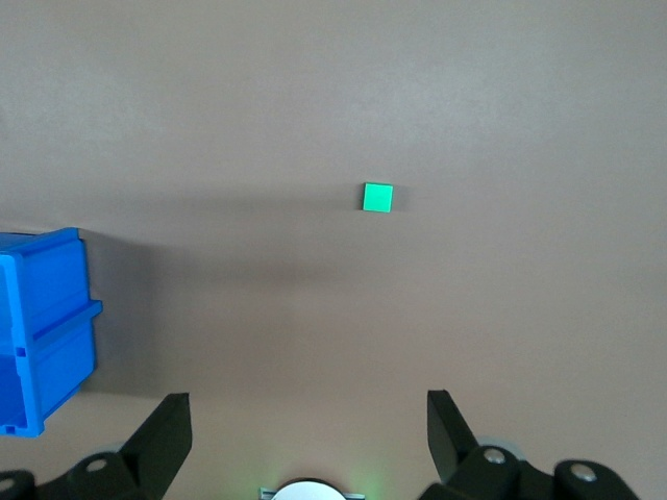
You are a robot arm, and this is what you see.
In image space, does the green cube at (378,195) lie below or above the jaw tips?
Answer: Above
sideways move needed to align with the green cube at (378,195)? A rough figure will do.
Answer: Right: 7cm
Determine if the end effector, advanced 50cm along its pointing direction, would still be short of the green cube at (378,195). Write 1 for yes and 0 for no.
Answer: 0
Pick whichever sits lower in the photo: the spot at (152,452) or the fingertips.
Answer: The spot at (152,452)
